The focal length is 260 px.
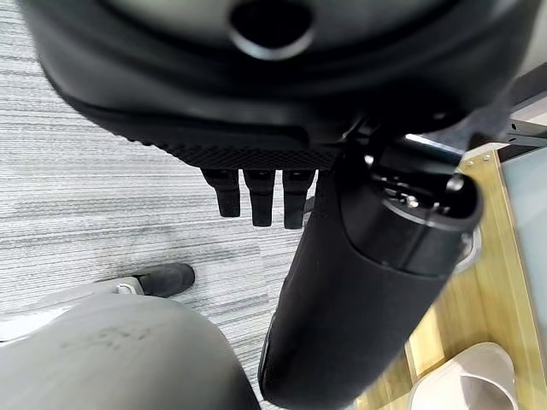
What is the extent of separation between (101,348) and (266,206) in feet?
0.342

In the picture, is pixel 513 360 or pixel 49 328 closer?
pixel 49 328

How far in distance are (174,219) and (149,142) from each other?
51.3 centimetres

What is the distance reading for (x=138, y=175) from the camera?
52.1 cm

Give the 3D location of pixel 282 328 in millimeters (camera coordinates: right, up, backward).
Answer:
(-1, -34, -78)

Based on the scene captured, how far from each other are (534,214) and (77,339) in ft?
2.078

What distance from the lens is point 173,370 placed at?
0.285ft

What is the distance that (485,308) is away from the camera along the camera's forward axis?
0.505 meters

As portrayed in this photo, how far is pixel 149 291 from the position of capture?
1.576 feet

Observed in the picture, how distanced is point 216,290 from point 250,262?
95 millimetres

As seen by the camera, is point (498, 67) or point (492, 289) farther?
point (492, 289)

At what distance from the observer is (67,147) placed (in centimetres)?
48.3

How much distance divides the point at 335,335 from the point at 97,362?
79 mm

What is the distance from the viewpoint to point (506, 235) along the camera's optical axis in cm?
47.6

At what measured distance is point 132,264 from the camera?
505mm

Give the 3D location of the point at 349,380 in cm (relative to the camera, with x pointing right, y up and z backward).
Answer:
(1.7, -4.6, -7.2)

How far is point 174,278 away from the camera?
51.1cm

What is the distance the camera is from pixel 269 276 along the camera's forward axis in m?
0.614

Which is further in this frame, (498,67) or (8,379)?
(8,379)

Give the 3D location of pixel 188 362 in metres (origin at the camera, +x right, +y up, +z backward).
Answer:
(-0.035, -0.053, -0.093)

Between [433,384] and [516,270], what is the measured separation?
9.94 inches

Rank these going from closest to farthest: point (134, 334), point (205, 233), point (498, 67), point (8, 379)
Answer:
1. point (498, 67)
2. point (8, 379)
3. point (134, 334)
4. point (205, 233)

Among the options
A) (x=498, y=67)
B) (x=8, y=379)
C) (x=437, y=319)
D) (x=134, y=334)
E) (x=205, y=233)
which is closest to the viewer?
(x=498, y=67)
